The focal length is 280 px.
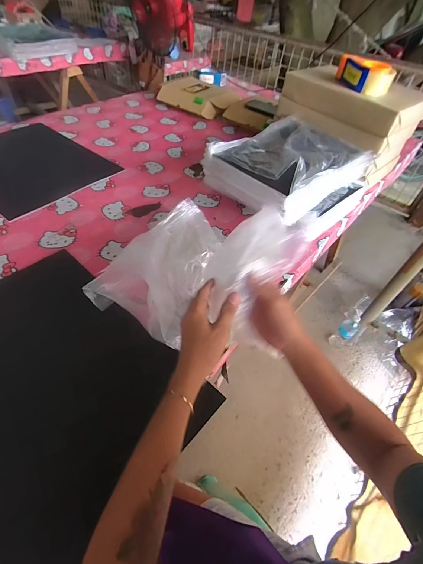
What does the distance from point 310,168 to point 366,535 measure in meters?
1.093

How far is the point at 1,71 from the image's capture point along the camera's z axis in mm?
1775

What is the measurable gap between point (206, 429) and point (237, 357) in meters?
0.385

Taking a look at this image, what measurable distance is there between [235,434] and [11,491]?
1.019 m

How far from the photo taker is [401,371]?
62.34 inches

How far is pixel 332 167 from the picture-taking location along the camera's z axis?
730mm

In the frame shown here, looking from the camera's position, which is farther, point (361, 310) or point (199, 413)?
point (361, 310)

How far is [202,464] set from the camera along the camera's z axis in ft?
3.859

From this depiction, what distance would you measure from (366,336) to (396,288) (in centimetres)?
46.8

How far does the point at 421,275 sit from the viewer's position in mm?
1723

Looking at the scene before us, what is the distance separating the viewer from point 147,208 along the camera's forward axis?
2.658 ft

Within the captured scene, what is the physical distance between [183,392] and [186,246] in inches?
14.40

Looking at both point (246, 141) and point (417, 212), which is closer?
point (246, 141)

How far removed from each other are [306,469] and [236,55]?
2.343 m

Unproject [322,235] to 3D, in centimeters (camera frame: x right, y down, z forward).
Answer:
(30.9, -13.1, 77.9)

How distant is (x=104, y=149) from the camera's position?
41.19 inches

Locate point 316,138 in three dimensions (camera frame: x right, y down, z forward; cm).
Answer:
(31.3, -42.9, 83.5)

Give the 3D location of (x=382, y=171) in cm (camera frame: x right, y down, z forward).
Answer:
(59.5, -38.6, 97.4)

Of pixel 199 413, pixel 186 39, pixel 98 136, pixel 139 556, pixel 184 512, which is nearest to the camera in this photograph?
pixel 139 556

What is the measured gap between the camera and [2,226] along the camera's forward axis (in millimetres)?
723

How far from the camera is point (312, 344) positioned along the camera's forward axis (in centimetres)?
41.7

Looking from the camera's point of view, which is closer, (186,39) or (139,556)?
(139,556)

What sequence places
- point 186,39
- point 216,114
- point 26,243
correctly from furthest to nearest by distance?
point 186,39
point 216,114
point 26,243
